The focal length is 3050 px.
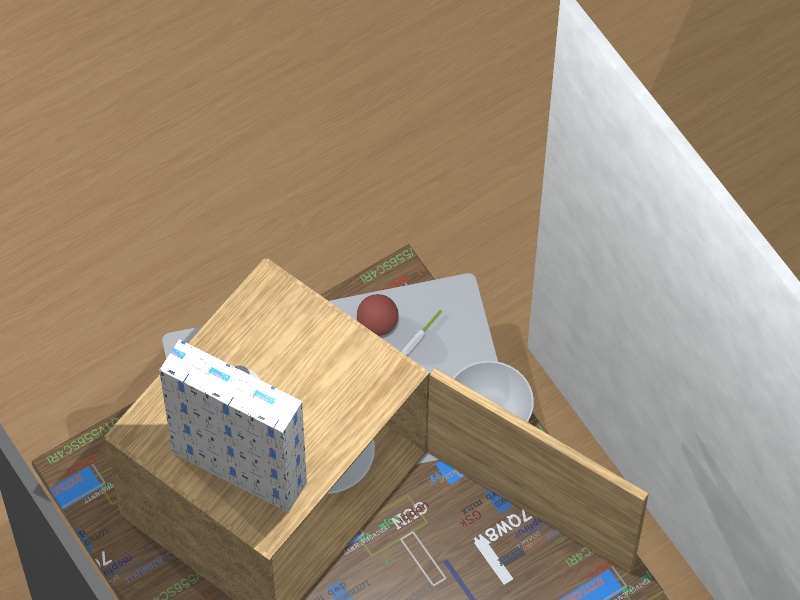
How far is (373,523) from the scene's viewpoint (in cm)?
473.0

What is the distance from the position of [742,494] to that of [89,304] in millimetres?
1370

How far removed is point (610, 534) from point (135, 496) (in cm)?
72.0

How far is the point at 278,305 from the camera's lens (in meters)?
4.57

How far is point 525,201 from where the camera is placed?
5.80 meters

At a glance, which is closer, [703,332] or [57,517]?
[57,517]

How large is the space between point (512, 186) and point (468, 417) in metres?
1.31

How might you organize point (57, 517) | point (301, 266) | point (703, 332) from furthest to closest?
point (301, 266), point (703, 332), point (57, 517)

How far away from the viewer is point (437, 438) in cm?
470.8

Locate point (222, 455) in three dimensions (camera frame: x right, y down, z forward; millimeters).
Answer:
(-254, 223, 4363)

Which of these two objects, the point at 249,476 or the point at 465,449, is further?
the point at 465,449

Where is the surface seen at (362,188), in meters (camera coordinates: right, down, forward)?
(-0.072, -0.213, 5.812)

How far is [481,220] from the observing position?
578.2 cm

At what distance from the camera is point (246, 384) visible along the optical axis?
4.20m

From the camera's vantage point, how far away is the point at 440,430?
15.336ft

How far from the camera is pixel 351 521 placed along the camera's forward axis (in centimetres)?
472.3

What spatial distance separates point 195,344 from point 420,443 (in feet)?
1.41
